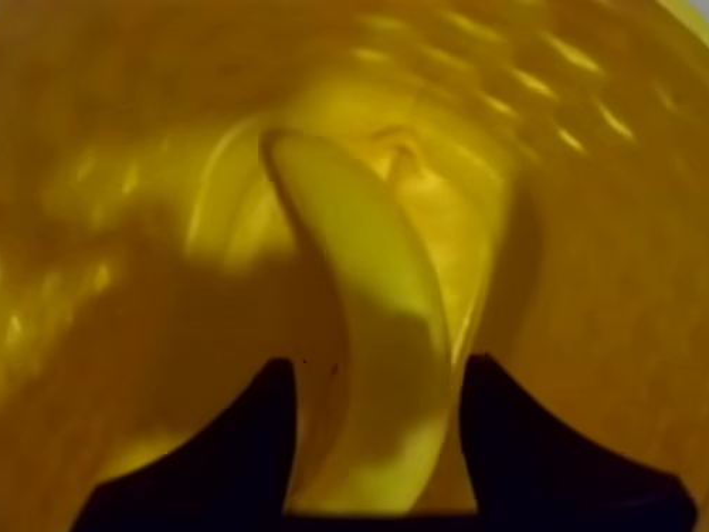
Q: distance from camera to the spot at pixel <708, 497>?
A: approximately 10 centimeters
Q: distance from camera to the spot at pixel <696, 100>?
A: approximately 11 centimeters
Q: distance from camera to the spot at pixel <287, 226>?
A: approximately 17 centimeters
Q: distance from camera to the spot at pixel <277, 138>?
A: approximately 17 centimeters
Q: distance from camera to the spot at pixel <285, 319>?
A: approximately 18 centimeters
